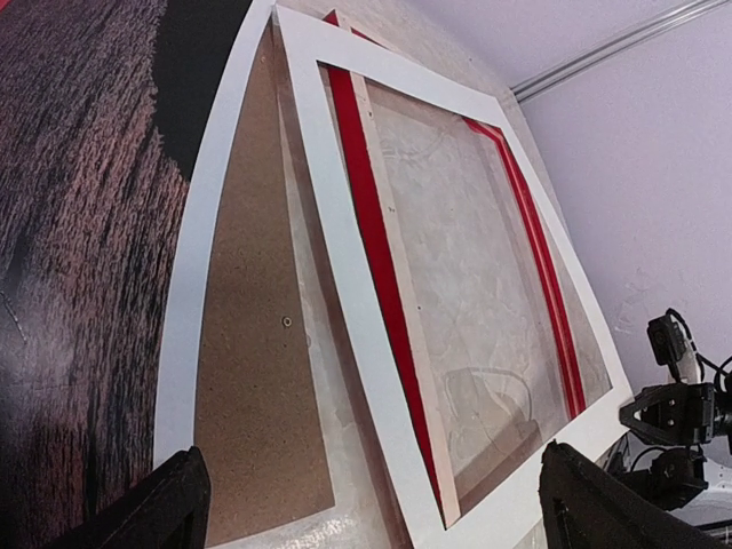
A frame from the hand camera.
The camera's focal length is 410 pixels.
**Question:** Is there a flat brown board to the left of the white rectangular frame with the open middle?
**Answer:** Yes, there is.

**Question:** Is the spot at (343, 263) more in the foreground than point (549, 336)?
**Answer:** yep

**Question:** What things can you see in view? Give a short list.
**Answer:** white rectangular frame, brown board, red strips, clear sheet, black mechanical device, pale wall

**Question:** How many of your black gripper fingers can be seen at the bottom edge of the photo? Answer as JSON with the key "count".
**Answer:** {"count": 2}

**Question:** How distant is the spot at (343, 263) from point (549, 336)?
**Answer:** 32.0 centimeters

